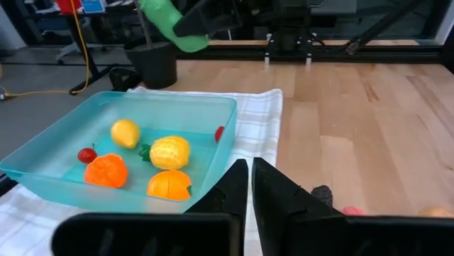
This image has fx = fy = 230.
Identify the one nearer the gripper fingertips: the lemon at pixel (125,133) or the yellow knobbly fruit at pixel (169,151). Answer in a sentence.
Of the lemon at pixel (125,133) and the yellow knobbly fruit at pixel (169,151), the one closer to the gripper's fingertips is the yellow knobbly fruit.
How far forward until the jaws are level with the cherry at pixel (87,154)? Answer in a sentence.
Along the tool axis, the cherry at pixel (87,154) sits beyond the tool tip by 21.1 centimetres.
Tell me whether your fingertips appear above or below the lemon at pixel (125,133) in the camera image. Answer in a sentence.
The fingertips appear below the lemon at pixel (125,133) in the camera image.
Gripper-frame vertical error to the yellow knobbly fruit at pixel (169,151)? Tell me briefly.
It's 7.0 centimetres down.
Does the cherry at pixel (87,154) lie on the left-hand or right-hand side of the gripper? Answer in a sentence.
Aligning the TCP with the cherry at pixel (87,154) requires a shift to the left.
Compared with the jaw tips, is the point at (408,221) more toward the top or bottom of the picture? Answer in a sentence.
The point at (408,221) is nearer the bottom of the picture than the jaw tips.
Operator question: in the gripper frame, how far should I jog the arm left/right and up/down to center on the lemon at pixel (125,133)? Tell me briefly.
The gripper should go 17.1 centimetres left and 6.9 centimetres down.
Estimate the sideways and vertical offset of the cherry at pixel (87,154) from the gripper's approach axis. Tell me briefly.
Move 22.3 centimetres left and 9.5 centimetres down.
